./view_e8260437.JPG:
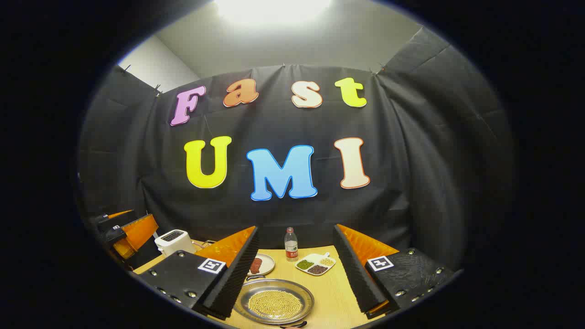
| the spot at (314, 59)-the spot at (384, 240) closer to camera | The spot at (384, 240). |
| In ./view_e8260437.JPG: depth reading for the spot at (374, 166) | 73.2 cm. |
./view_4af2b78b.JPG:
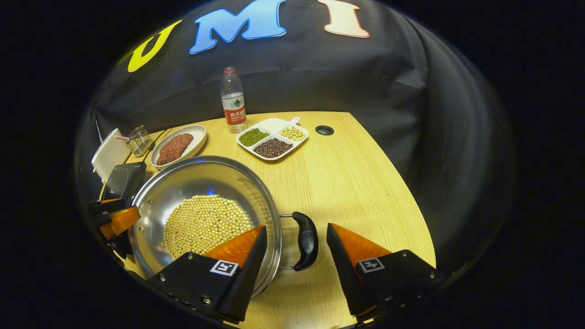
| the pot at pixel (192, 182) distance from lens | 22.7 cm. |
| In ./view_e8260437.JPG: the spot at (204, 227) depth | 71.5 cm. |
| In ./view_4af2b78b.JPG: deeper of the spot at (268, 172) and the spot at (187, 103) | The spot at (187, 103). |
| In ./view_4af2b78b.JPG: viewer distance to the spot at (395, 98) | 42.2 cm. |
